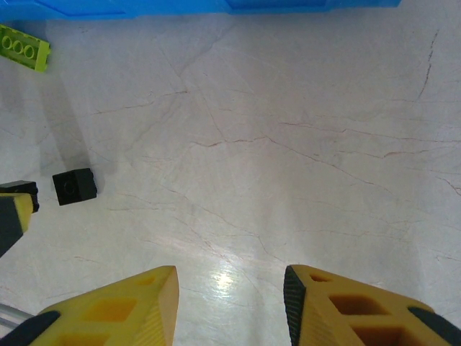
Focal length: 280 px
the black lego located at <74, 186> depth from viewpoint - 27.4 centimeters
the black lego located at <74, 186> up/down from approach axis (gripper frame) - down: 5.9 centimeters
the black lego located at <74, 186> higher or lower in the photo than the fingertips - higher
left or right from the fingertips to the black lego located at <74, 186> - left
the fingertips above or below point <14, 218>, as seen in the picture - below
